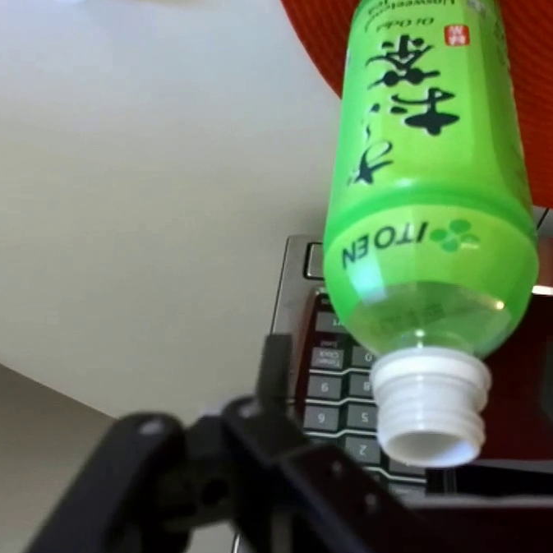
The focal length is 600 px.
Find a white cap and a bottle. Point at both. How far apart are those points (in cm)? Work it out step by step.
White cap: at (431, 380), depth ≈ 15.1 cm
Bottle: at (431, 264), depth ≈ 16.9 cm
Offset across the image ≈ 3.0 cm
Depth offset = 16.9 − 15.1 = 1.8 cm
Total distance = √(offset across the image² + depth offset²) = √(3.0² + 1.8²) = 3.5 cm
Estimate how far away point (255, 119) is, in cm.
33.4
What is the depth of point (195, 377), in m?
0.589
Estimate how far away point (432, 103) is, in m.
0.197
